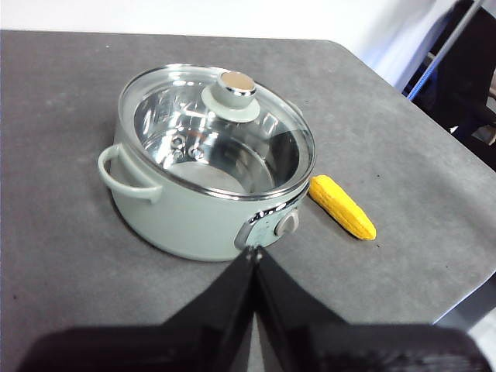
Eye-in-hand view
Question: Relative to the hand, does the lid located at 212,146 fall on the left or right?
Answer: Looks like left.

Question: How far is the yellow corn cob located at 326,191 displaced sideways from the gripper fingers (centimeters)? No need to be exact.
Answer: Just about 11 cm right.

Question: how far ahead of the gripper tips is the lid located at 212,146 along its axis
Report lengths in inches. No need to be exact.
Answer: About 16 in along the axis.

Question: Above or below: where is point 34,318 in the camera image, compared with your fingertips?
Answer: Point 34,318 appears below the fingertips in the camera image.

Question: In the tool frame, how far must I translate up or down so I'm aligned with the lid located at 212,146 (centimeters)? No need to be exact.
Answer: The gripper should go 6 cm down.

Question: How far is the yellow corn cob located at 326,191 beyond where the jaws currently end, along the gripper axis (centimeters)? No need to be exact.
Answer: Approximately 40 cm.

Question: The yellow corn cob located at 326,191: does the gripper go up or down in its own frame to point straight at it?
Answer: It's down.

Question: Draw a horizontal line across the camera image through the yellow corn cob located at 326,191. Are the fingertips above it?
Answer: No.

